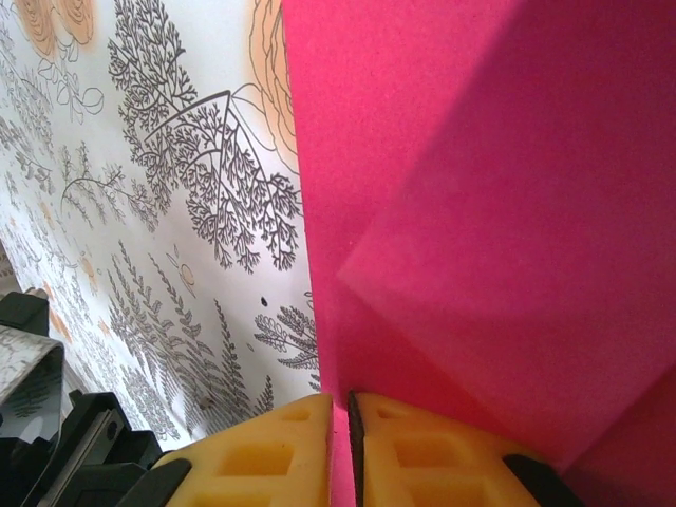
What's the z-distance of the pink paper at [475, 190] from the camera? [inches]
2.2 in
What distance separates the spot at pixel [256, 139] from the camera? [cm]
8.6 cm
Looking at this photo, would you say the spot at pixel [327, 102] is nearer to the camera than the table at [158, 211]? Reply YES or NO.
YES
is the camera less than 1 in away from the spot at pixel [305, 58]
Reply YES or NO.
NO
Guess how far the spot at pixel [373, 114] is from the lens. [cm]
6.3 cm
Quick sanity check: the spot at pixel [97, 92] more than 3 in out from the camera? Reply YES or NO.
YES
